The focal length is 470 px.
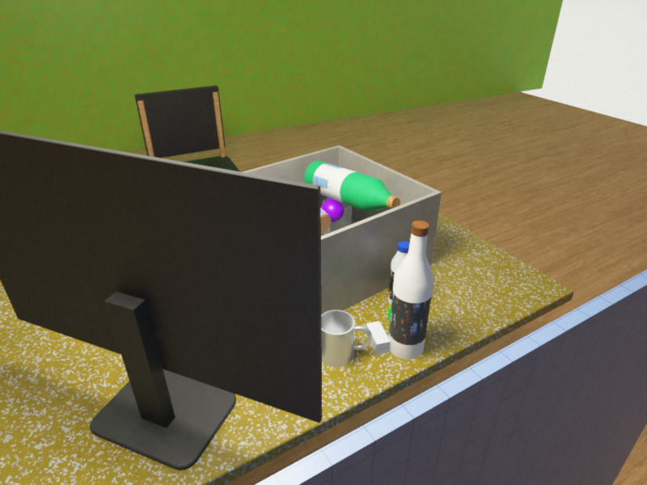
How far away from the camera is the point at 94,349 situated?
101.1 cm

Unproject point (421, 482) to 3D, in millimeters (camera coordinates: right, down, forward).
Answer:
(118, 288, 568)

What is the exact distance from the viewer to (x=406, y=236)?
44.97 inches

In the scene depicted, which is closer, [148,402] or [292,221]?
[292,221]

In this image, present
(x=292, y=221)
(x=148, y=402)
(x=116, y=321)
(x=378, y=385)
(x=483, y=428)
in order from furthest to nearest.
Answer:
(x=378, y=385) → (x=148, y=402) → (x=116, y=321) → (x=483, y=428) → (x=292, y=221)

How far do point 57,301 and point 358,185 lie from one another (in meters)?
0.696

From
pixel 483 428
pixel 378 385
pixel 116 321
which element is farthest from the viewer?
pixel 378 385

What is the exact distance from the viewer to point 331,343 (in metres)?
0.932

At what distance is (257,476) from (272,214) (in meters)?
1.306

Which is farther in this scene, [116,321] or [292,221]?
[116,321]

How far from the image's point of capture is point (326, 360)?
3.162 ft

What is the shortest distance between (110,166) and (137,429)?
1.603ft

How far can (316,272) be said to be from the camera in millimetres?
555

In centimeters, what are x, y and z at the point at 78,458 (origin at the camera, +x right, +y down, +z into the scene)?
(-41.1, 36.3, 79.6)

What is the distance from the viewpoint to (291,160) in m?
1.326

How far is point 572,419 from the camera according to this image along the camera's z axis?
783 mm

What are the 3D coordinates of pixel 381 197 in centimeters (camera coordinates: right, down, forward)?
(14.0, -10.8, 114.5)

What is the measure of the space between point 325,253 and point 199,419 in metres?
0.398

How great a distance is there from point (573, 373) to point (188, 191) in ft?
1.921

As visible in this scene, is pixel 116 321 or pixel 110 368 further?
pixel 110 368

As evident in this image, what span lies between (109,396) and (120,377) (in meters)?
0.048

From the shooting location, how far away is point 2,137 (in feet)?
2.132

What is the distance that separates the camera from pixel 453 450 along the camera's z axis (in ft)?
1.882
